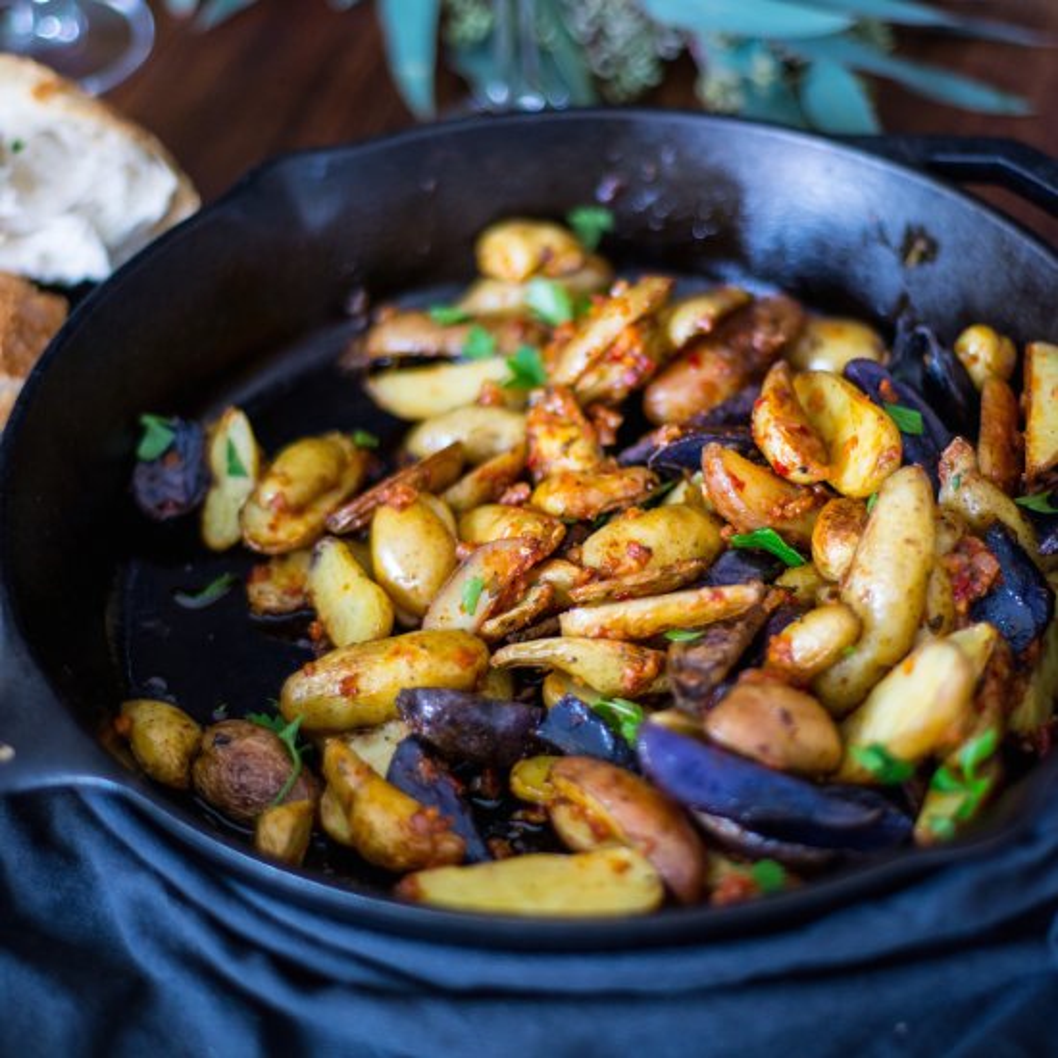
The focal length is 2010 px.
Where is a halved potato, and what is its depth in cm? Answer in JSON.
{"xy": [849, 433], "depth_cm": 58.0}
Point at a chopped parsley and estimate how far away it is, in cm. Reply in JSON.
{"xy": [287, 741], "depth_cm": 55.1}
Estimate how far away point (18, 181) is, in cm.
69.7
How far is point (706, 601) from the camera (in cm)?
53.9
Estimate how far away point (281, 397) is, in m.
0.703
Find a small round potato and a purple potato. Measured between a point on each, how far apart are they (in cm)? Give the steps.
Small round potato: at (776, 726), depth ≈ 49.3 cm
Purple potato: at (768, 797), depth ≈ 48.5 cm
Gap across the image ≈ 1.7 cm
Depth gap = 49.3 - 48.5 = 0.8 cm
Straight-line distance = √(gap across the image² + depth gap²) = √(1.7² + 0.8²) = 1.9 cm
